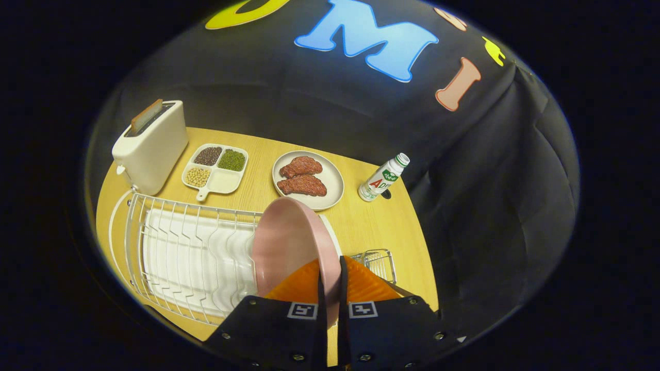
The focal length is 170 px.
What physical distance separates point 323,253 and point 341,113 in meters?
0.499

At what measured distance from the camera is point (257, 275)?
21.7 cm

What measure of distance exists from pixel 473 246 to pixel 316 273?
33.33 inches

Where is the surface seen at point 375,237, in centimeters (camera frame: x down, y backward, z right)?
(14.6, -45.6, 11.4)

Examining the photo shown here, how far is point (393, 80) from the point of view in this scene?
375 mm

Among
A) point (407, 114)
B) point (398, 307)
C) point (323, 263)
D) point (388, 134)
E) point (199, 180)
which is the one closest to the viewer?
point (398, 307)

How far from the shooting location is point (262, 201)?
0.368m

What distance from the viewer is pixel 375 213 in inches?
20.38

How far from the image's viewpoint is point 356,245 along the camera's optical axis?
409mm

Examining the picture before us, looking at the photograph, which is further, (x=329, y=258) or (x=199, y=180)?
(x=199, y=180)

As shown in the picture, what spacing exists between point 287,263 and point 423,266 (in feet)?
1.524

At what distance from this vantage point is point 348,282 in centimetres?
9.5

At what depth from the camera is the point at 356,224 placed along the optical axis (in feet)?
1.495

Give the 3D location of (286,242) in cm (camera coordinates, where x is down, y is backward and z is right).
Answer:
(7.9, -21.5, -6.6)

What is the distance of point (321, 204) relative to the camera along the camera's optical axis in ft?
1.407

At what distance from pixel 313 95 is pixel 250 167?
0.299 meters

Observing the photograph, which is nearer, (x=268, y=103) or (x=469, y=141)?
(x=268, y=103)

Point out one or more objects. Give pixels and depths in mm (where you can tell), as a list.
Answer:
- pink plate [289,242]: 213 mm
- dish rack [180,247]
